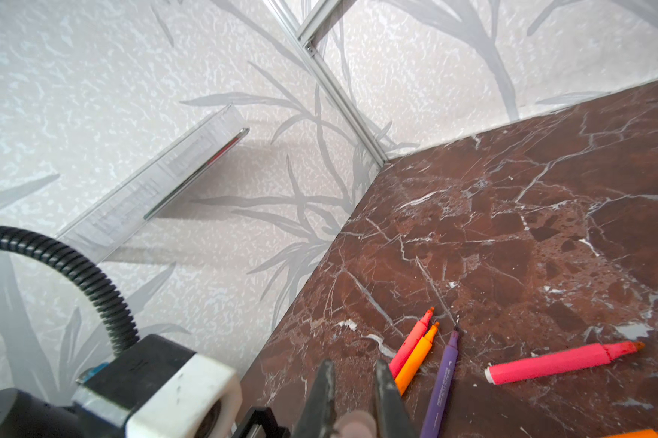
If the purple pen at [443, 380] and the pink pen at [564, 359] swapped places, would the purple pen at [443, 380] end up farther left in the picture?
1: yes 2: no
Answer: 2
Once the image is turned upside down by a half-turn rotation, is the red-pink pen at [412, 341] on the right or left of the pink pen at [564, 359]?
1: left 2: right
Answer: 2
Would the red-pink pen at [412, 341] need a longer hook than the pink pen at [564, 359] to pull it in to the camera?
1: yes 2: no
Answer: 1
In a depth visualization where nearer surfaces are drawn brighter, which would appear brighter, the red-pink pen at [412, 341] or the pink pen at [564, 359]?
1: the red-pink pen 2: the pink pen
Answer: 2
